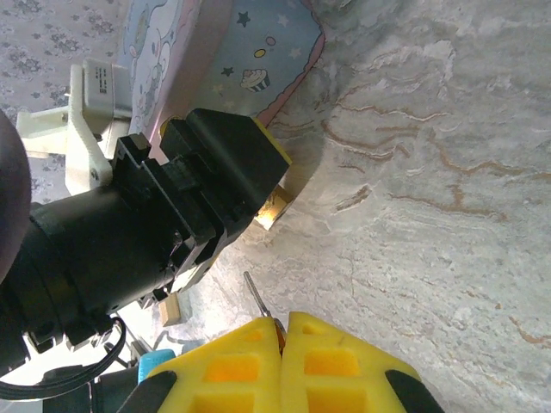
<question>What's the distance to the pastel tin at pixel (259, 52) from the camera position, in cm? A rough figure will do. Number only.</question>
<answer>18</answer>
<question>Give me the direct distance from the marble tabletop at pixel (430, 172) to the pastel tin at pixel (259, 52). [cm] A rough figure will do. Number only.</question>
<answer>11</answer>
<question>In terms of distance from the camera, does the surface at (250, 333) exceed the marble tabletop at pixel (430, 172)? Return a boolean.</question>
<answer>False</answer>
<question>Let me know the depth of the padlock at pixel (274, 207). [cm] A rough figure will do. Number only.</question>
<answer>20</answer>
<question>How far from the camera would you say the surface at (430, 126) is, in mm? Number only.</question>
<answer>136</answer>
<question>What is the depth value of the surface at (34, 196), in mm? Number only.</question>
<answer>633</answer>
